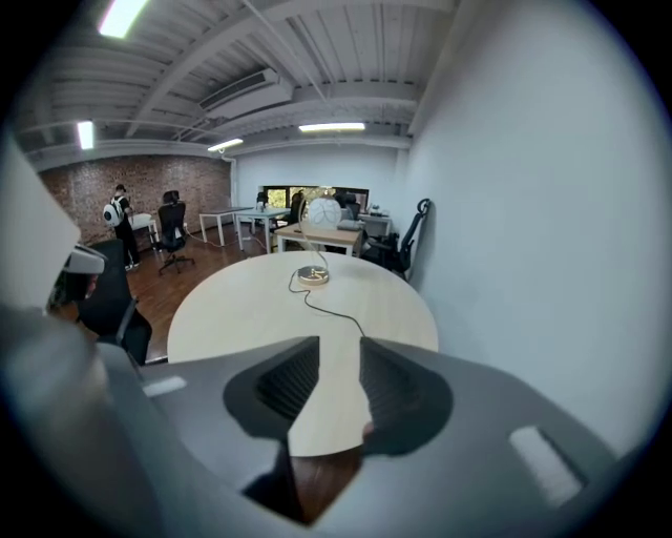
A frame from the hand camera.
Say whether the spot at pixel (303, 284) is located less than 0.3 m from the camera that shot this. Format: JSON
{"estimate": false}
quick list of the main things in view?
round table, globe-like lamp with cable, desks, office chairs, person with backpack, ceiling lights, gripper jaws
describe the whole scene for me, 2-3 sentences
An open-plan office with a brick wall, white ceiling beams, and several desks and black office chairs. In front of the gripper is a pale round table with a globe-like lamp and its cable on it. A person with a white backpack stands off to the left.
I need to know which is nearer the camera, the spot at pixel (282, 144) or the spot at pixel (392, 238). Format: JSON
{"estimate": "spot at pixel (392, 238)"}
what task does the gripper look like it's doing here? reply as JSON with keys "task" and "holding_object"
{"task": "approaching the lamp on the round table", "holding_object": false}
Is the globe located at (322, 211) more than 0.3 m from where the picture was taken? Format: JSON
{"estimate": true}
